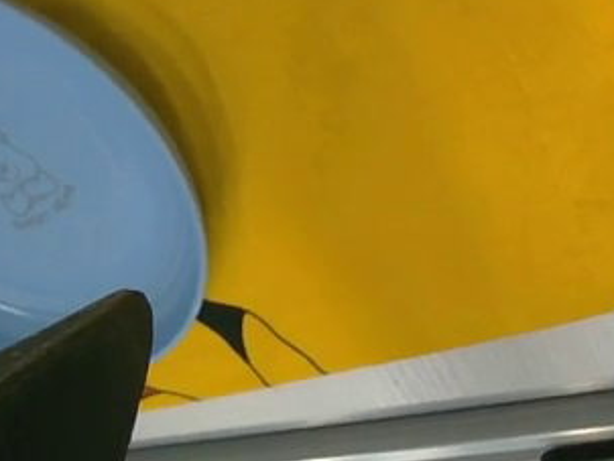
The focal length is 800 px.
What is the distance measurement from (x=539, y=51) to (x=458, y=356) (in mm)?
156

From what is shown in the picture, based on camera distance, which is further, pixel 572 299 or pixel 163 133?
pixel 572 299

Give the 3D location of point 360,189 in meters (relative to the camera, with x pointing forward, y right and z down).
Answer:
(0.315, 0.022, -0.016)

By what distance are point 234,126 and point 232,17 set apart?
0.046 m

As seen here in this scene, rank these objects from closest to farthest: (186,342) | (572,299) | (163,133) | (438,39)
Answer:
(438,39) < (163,133) < (572,299) < (186,342)

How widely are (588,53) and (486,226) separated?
82 mm

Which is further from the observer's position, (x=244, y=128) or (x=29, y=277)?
(x=29, y=277)

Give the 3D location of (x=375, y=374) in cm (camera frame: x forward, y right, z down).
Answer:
(38.3, 3.3, 6.8)

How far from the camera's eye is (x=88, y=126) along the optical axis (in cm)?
33.0

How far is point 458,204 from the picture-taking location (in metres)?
0.307

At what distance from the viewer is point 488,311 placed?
33.7cm

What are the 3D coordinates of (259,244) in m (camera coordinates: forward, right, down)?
(0.347, -0.020, 0.006)

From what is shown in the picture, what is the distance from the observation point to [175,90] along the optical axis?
31.0 centimetres

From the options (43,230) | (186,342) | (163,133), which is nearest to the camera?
(163,133)

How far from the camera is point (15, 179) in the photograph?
0.359 m

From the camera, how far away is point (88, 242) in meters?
0.370

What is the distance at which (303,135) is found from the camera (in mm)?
306

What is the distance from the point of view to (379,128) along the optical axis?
0.969 ft

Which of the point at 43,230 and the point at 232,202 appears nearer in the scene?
the point at 232,202

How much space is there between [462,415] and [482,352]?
0.158ft

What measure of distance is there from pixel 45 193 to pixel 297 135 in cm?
12.3

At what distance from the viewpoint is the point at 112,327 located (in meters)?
0.135

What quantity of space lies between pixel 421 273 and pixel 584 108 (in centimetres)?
10.1
